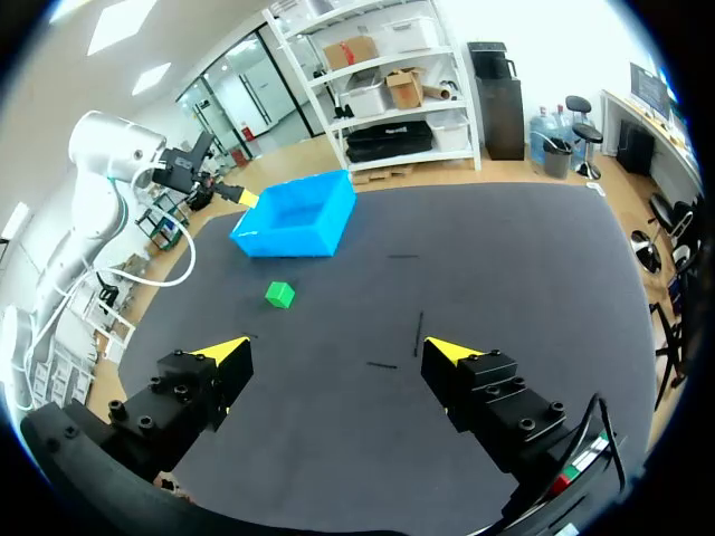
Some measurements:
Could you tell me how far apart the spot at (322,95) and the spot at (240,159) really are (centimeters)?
195 centimeters

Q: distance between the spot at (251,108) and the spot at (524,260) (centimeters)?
453 centimeters

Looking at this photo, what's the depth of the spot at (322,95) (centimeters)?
290 centimeters

